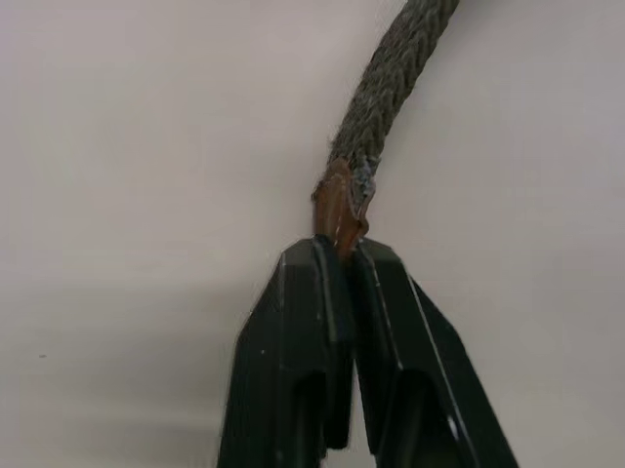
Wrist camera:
Depth to the surface at (448, 374), please. [millimeters] Leave out the unit.
60
Depth reading at the surface at (265, 352), in millimeters? Leave out the unit.
61
Which of the surface at (366, 64) and the surface at (319, 249) is at the greater distance from the camera?
surface at (366, 64)
Could you estimate how far the surface at (309, 282) is from the camera, in millimeters? Leave out the unit.
69
